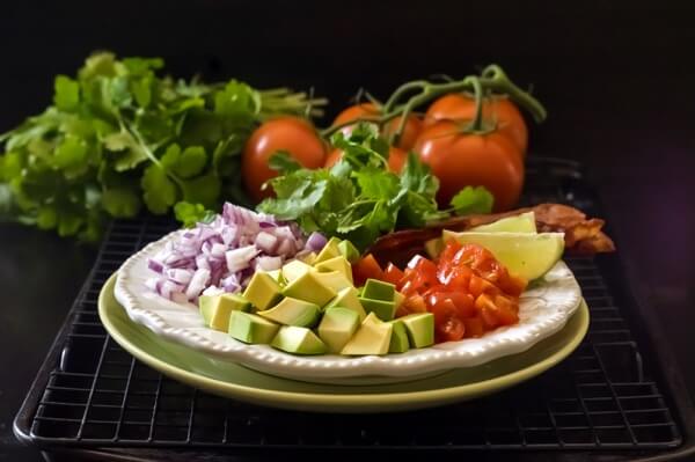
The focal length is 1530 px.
Measure the chopped vegetable at (226, 254) for me, longest side. I need it in millimetres. Just the number. 98
What's the span of the cilantro bunch at (364, 191) along its longest direction? I need it in millimetres. Just the number. 126
Looking at this photo, what's the depth of the white scalloped plate at (348, 371)? I need it in millimetres. Just the number. 730
How long do you think the green plate at (331, 395) is? I need it in millimetres. Just the number. 223
Check the length of the white scalloped plate at (348, 371). I need it in millimetres. Just the number. 213
Let me know the length of the diced tomato pile. I need it in millimetres. Just the number. 87
Report the depth value at the bacon piece at (544, 222). I need it in millimetres. Just the number. 884
